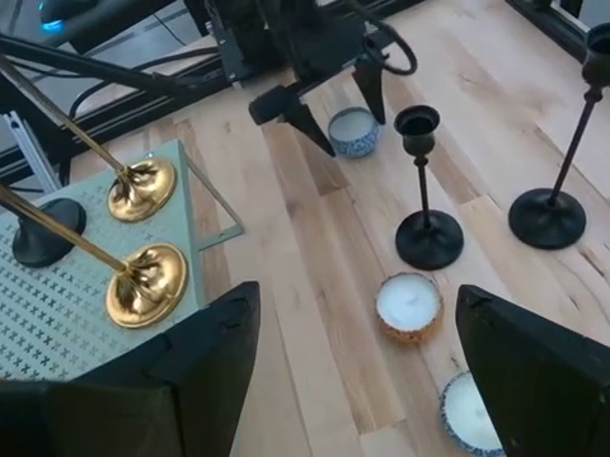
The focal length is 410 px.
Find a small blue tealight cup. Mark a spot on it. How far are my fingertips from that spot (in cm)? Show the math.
Where the fingertips would meet: at (361, 300), depth ≈ 10.9 cm
Small blue tealight cup: at (355, 128), depth ≈ 49.4 cm
Ahead = object depth - fingertip depth = 49.4 - 10.9 = 38.5 cm
Right of the fingertips ≈ 3.0 cm
Down from the fingertips ≈ -14.1 cm
Distance = √(ahead² + right² + down²) = √(38.5² + 3.0² + (-14.1)²) = 41.1 cm
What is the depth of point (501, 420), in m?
0.084
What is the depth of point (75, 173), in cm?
65.8
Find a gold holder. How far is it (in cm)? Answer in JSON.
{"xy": [140, 191], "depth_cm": 34.4}
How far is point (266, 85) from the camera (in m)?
0.642
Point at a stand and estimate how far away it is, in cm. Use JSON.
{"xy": [428, 240], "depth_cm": 41.3}
